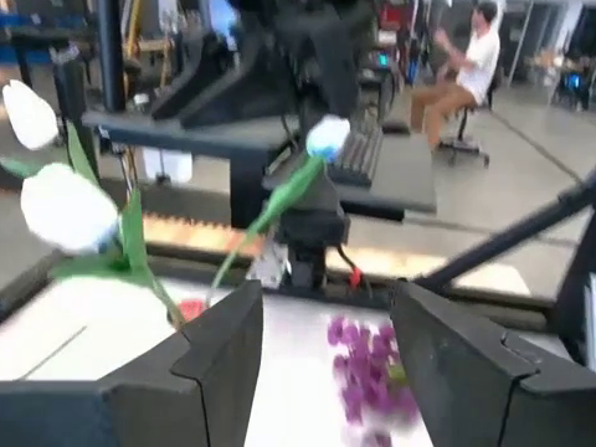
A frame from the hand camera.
Estimate the depth separation of the spot at (x=523, y=83) relative to the spot at (x=334, y=365).
A: 8.67 meters
B: 15.91 meters
C: 2.58 meters
D: 4.73 meters
Answer: D
How far off is the spot at (x=533, y=22) from whoever took this picture?
A: 4.87 meters
B: 11.74 meters
C: 7.56 meters
Answer: A
What distance separates the spot at (x=527, y=185) from the camera?
A: 2.16 meters
B: 3.44 meters
C: 1.35 meters
Answer: B
From the camera, how far is the spot at (x=503, y=313)?
A: 0.30 meters
B: 0.56 meters
C: 0.16 meters
D: 1.05 meters
Answer: B
Give the depth of the spot at (x=47, y=26) relative to the camera.
A: 1.59 meters
B: 6.84 meters
C: 0.77 meters
D: 3.30 meters
Answer: D
Checking: how far is the spot at (x=359, y=171) from my camera right now?
A: 1.25 meters
B: 0.84 meters
C: 2.82 meters
D: 1.88 meters
Answer: B
how far is the spot at (x=47, y=26) from the spot at (x=503, y=313) in real life
A: 4.03 meters
B: 0.93 meters
C: 0.45 meters
D: 1.94 meters
Answer: A
